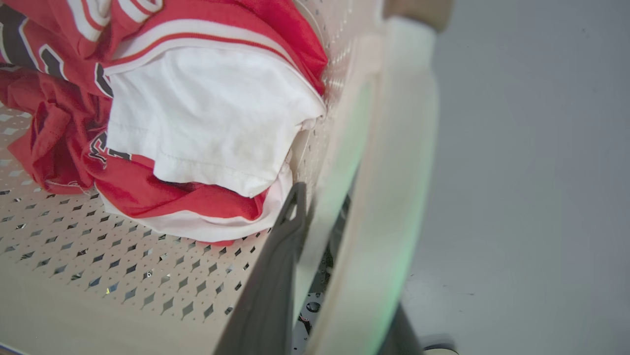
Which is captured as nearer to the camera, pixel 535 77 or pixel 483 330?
pixel 535 77

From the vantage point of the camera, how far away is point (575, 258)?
47.1cm

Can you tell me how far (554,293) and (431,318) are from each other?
0.883ft

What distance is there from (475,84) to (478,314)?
1.627ft

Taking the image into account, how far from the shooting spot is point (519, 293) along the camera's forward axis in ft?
1.668

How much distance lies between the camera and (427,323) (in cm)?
55.6

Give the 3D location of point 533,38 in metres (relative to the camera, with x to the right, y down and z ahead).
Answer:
(0.347, -0.214, 0.363)

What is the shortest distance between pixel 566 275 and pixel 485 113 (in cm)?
41.0

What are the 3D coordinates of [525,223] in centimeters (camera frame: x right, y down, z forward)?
(41.4, 9.3, 45.9)

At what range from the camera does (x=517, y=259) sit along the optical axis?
1.591 ft

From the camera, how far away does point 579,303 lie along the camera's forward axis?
1.661 feet

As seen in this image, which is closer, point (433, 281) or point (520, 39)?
point (520, 39)

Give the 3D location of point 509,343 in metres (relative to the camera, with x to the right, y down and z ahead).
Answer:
(0.470, 0.402, 0.553)

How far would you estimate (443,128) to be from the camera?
1.380 feet

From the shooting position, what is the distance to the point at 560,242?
46.3cm

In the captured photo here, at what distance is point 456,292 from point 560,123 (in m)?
0.383

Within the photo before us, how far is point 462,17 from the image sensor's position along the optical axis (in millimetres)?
362

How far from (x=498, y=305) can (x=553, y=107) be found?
423 millimetres

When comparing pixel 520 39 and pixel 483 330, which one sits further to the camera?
pixel 483 330

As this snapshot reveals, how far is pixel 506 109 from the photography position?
1.320 ft

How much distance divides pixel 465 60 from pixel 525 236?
0.364m
